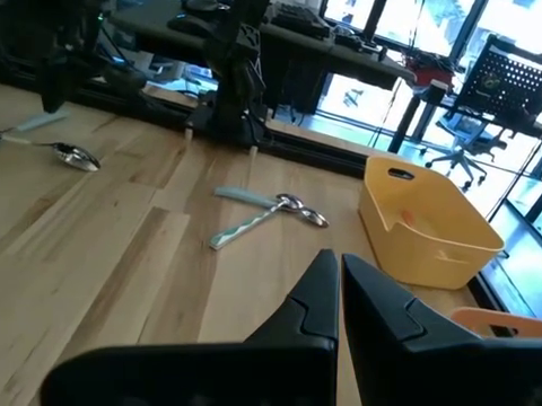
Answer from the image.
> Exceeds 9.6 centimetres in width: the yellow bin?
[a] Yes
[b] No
a
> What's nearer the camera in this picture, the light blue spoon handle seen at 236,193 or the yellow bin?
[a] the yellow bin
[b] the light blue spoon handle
a
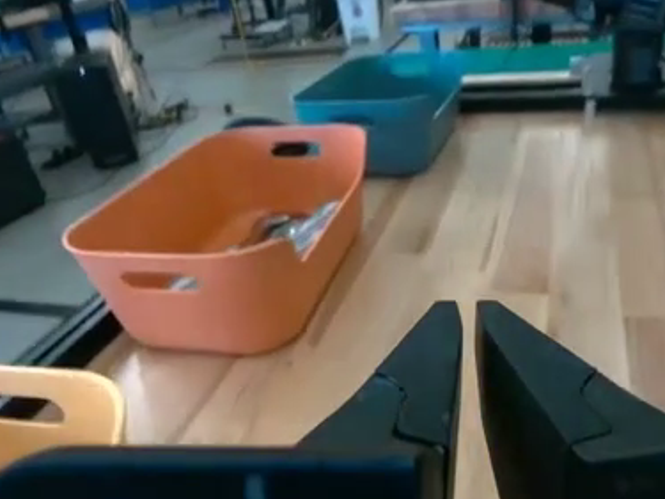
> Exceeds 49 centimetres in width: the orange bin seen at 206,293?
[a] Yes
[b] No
b
